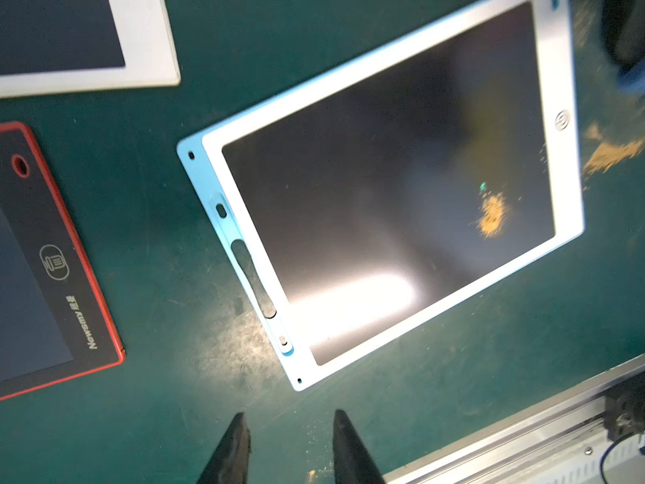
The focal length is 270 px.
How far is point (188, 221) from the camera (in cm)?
17.8
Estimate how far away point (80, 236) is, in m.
0.169
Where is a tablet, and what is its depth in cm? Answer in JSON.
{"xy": [387, 187], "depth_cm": 19.8}
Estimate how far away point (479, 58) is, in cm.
18.8
